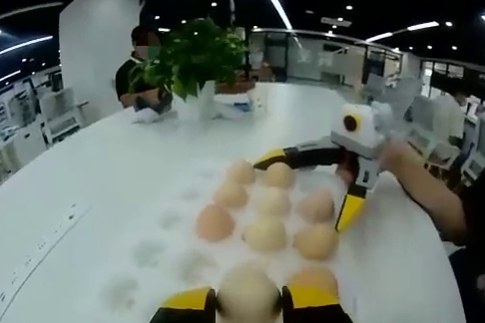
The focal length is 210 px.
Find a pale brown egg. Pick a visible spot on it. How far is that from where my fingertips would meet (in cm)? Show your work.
Where the fingertips would meet: pixel (239, 270), depth ≈ 12.4 cm
Pale brown egg: pixel (278, 175), depth ≈ 27.8 cm
Ahead = object depth - fingertip depth = 27.8 - 12.4 = 15.4 cm
Right of the fingertips ≈ 4.9 cm
Down from the fingertips ≈ -6.8 cm
Total distance = √(ahead² + right² + down²) = √(15.4² + 4.9² + (-6.8)²) = 17.5 cm
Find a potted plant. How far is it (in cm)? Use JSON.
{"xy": [201, 56], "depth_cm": 49.6}
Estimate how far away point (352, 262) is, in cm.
17.6
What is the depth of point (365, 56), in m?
4.196
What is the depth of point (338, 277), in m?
0.165
